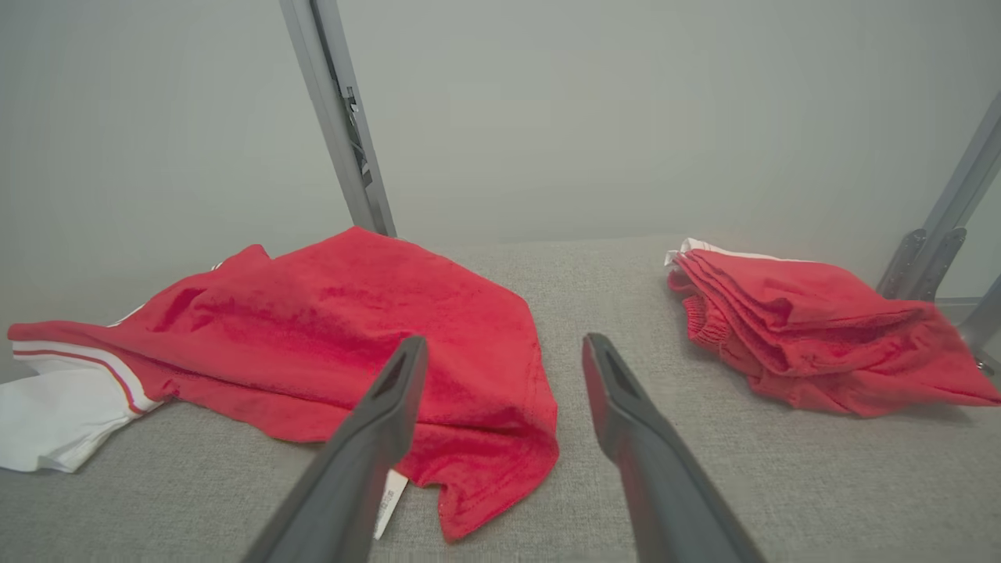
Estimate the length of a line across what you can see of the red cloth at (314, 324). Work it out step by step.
Actual size ≈ 15.0 cm
Endpoints: (265, 433), (359, 228)
Size in pixels = √((359 − 265)² + (433 − 228)²) = 226 px
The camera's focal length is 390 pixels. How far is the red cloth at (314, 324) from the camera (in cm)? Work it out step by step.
Depth = focal length × actual size ÷ size in pixels = 390 × 15.0 ÷ 226 = 25.9 cm
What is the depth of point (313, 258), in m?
0.28
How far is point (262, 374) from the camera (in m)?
0.24
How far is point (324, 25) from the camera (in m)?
0.54
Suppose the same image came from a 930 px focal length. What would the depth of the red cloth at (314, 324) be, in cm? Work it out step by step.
Depth = focal length × actual size ÷ size in pixels = 930 × 15.0 ÷ 226 = 61.7 cm
